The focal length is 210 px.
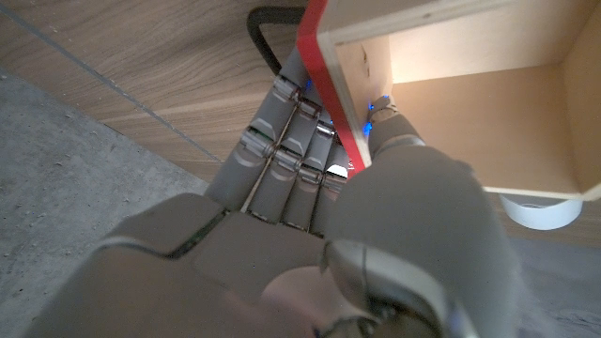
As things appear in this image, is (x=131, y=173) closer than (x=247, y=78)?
No

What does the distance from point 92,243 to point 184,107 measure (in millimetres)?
427

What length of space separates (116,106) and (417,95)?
51.8 cm

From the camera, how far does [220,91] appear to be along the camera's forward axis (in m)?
0.290

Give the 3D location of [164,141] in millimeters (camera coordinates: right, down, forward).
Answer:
(-338, -79, 505)

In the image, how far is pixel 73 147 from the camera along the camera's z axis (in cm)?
46.4

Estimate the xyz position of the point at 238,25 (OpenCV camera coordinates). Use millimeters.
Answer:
(-62, -132, 199)

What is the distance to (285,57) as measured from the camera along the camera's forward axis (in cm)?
21.7

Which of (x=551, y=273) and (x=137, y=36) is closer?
(x=137, y=36)

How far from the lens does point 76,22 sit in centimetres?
24.2

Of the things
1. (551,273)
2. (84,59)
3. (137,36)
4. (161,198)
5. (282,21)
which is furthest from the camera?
(161,198)

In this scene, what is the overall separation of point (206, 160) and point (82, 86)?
248 millimetres

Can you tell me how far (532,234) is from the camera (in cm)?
46.5

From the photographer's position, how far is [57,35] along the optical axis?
26.9 cm

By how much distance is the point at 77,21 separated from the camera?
0.241 meters

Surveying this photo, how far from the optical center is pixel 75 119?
0.463m

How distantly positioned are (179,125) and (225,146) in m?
0.092

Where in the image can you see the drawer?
[451,103]
